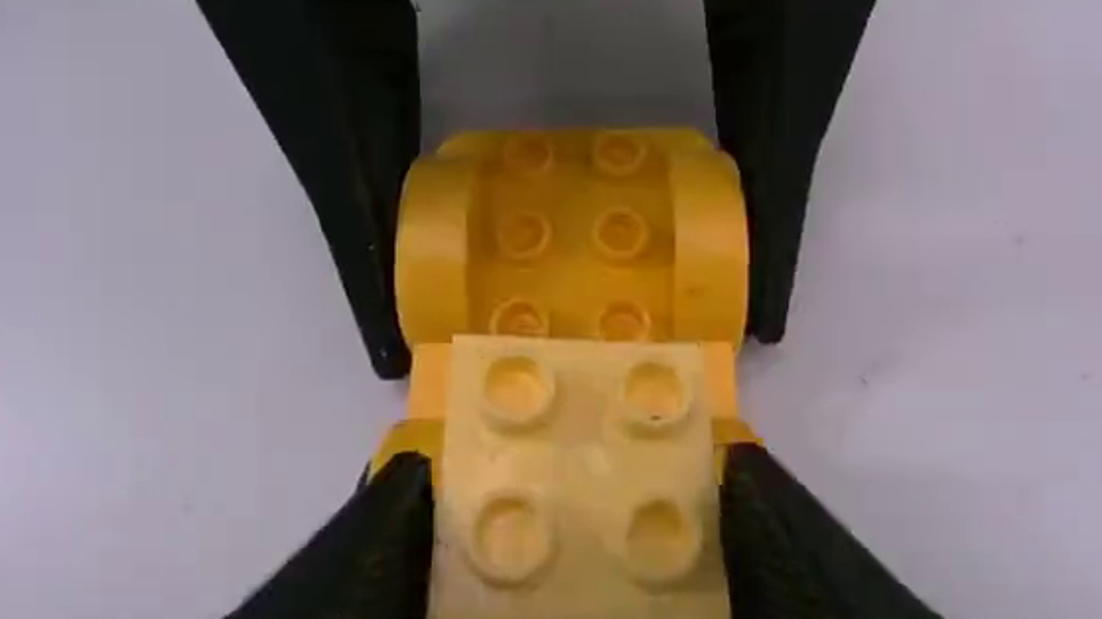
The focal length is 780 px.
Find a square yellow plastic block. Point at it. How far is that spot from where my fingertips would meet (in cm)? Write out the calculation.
Where the fingertips would meet: pixel (581, 493), depth ≈ 9.5 cm
Square yellow plastic block: pixel (576, 554), depth ≈ 8.5 cm
Ahead = object depth - fingertip depth = 8.5 - 9.5 = -1.0 cm
Right of the fingertips ≈ -0.1 cm
Down from the fingertips ≈ 0.3 cm
Distance = sqrt(ahead^2 + right^2 + down^2) = sqrt((-1.0)^2 + (-0.1)^2 + 0.3^2) = 1.0 cm
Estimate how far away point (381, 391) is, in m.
0.143
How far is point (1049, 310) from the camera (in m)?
0.145
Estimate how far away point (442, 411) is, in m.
0.113
